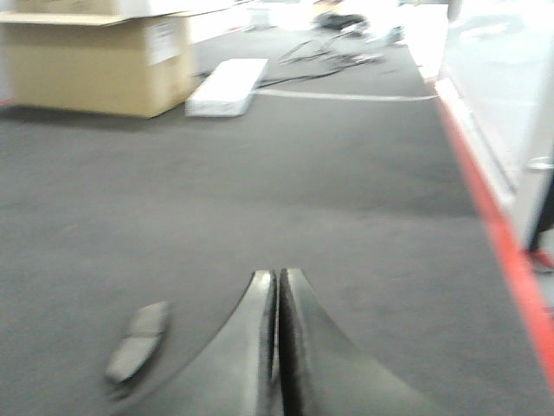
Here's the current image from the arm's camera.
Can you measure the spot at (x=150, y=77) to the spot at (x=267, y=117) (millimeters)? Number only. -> 312
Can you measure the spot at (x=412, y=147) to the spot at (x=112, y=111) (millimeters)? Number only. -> 778
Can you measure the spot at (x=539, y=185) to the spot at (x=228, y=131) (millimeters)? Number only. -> 661
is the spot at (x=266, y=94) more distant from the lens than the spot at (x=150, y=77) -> yes
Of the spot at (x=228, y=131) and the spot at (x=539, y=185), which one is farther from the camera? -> spot at (x=228, y=131)
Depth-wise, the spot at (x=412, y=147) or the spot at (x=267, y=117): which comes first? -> spot at (x=412, y=147)
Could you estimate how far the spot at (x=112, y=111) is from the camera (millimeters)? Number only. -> 1153
